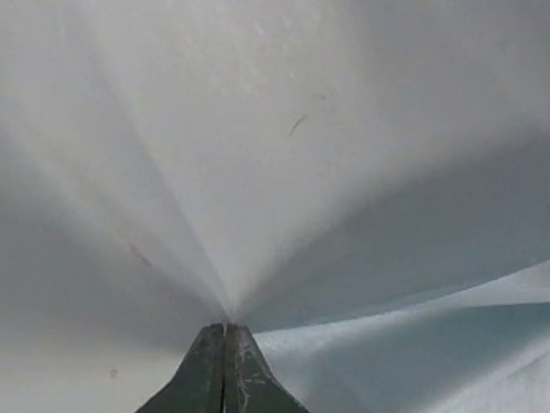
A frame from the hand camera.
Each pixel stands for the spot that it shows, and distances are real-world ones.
dist pixel (347, 58) to pixel (318, 20)	1.0 cm
pixel (53, 334) distance from viewpoint	13.9 cm
pixel (504, 194) depth value	16.3 cm
